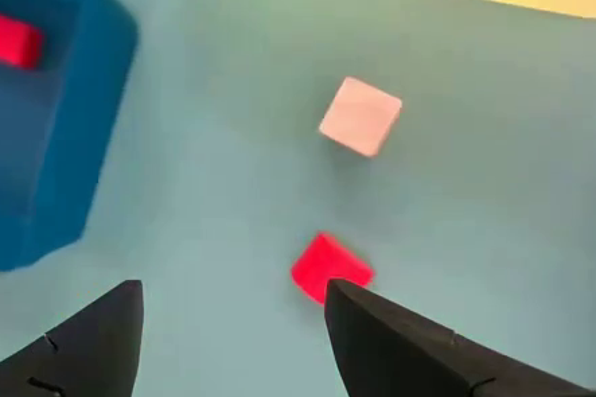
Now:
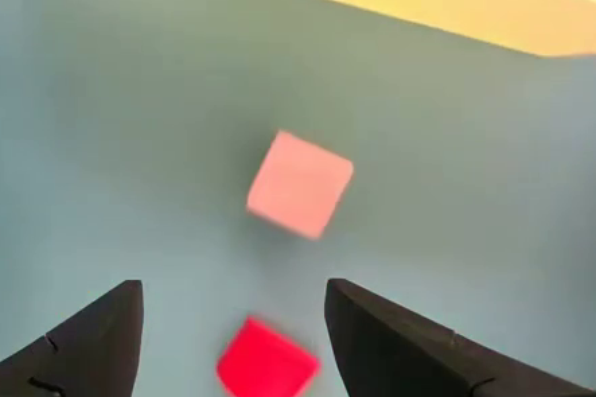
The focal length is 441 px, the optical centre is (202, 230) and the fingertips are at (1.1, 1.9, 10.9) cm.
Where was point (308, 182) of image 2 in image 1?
[366, 115]
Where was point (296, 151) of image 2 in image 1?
[359, 92]
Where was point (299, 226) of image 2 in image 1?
[358, 148]
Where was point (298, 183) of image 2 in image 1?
[358, 115]
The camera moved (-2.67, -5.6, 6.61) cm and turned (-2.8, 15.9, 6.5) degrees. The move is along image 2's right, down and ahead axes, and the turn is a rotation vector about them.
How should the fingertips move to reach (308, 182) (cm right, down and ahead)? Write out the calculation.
Match in image 1: (366, 115)
Lens distortion: small
Corrected for the turn = (366, 115) rotated by (2.8, -15.9, -6.5) degrees = (224, 88)
Parallax in y = 88 − 182 = -94 px
Pixels from centre = 88 − 230 = -142 px
Depth = (focal length × move down − pixels from centre × move ahead) ÷ parallax = (441 × (-5.6) − (-142) × 6.61) ÷ (-94) = (-2469.6 − (-938.62)) ÷ (-94) = -1530.98 ÷ (-94) = 16.3 cm
Right of the camera = (x − centre x) × depth ÷ focal length = (308 − 202) × 16.3 ÷ 441 = 3.9 cm
Down from the camera = (y − centre y) × depth ÷ focal length = (182 − 230) × 16.3 ÷ 441 = -1.8 cm
Offset = (right, down, depth) − fingertips = (3.9, -1.8, 16.3) − (1.1, 1.9, 10.9) = (2.8, -3.7, 5.4) cm
Would closing now pinch that exact spot? no
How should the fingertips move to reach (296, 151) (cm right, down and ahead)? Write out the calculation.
Match in image 1: (359, 92)
Lens distortion: small
Corrected for the turn = (359, 92) rotated by (2.8, -15.9, -6.5) degrees = (215, 66)
Parallax in y = 66 − 151 = -85 px
Pixels from centre = 66 − 230 = -164 px
Depth = (focal length × move down − pixels from centre × move ahead) ÷ parallax = (441 × (-5.6) − (-164) × 6.61) ÷ (-85) = (-2469.6 − (-1084.04)) ÷ (-85) = -1385.56 ÷ (-85) = 16.3 cm
Right of the camera = (x − centre x) × depth ÷ focal length = (296 − 202) × 16.3 ÷ 441 = 3.5 cm
Down from the camera = (y − centre y) × depth ÷ focal length = (151 − 230) × 16.3 ÷ 441 = -2.9 cm
Offset = (right, down, depth) − fingertips = (3.5, -2.9, 16.3) − (1.1, 1.9, 10.9) = (2.4, -4.8, 5.4) cm
Would closing now pinch that exact spot? no
